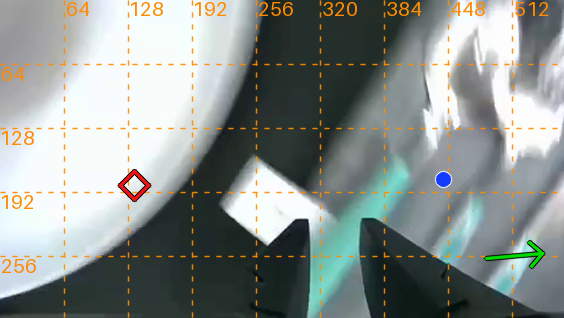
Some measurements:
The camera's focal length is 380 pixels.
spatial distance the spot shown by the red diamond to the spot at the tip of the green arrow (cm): 18
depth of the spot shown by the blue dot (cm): 16
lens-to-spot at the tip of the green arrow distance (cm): 16
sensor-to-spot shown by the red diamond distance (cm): 17
